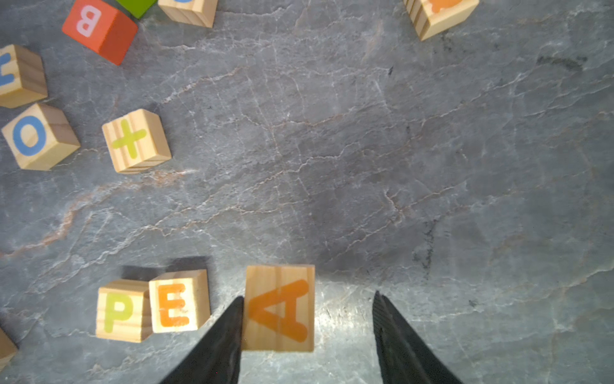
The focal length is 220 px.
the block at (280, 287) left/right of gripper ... Left
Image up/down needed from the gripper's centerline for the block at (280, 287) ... Up
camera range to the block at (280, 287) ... 3.3 inches
